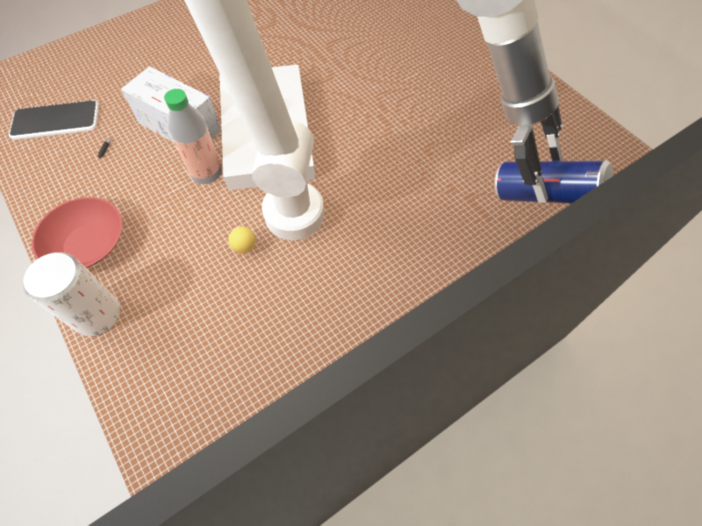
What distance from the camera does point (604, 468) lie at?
3.895 ft

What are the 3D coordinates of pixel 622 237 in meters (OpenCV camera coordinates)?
(0.261, -0.025, 0.469)

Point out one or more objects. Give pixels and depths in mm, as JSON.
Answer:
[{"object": "phone", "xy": [54, 119], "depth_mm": 855}, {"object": "bowl", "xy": [79, 231], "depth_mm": 747}]

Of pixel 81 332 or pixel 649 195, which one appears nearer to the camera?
pixel 649 195

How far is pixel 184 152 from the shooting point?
729mm

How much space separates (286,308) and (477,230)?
1.028 feet

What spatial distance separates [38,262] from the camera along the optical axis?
585 mm

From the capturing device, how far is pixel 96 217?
752mm

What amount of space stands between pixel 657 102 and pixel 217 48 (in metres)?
1.860

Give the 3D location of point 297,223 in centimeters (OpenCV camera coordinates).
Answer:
(-7.9, -5.8, 71.4)

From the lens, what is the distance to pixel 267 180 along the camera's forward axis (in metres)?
0.627

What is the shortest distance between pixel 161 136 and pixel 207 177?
144mm

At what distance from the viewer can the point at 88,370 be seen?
645 millimetres

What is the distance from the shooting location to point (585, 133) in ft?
2.765

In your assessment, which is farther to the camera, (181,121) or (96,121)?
(96,121)

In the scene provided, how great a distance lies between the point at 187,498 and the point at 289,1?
40.64 inches

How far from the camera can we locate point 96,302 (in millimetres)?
621

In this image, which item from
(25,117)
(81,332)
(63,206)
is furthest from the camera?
(25,117)
